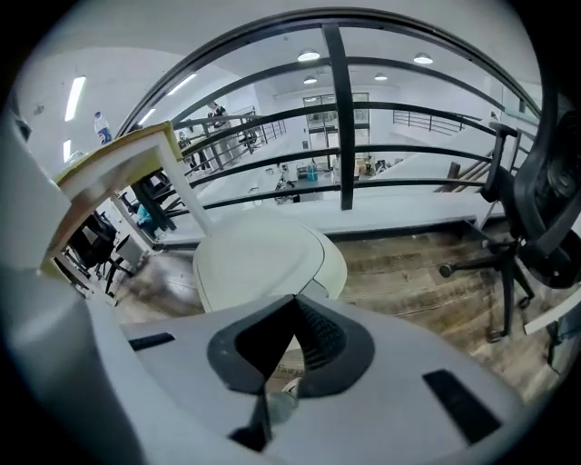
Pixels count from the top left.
Q: Compute the depth of the surface at (272, 231) in camera coordinates. [mm]
A: 235 millimeters.
Q: What is the depth value of the surface at (177, 156)? [mm]
A: 446 millimeters.
Q: What's the range from the camera to the surface at (357, 205)? [mm]
A: 731 millimeters.
Q: Give me the direct distance from the surface at (272, 231) to the surface at (357, 205). [mm]
A: 650 millimeters.
Q: Need to know if the surface at (395, 312) is further from the camera than the surface at (377, 232). Answer yes or no.
A: No.
Q: Work out how far the surface at (402, 288) is from the camera's viewpoint. [mm]
A: 445 millimeters.
Q: The surface at (402, 288) and the surface at (177, 156): distance? [mm]
A: 1099 millimeters.
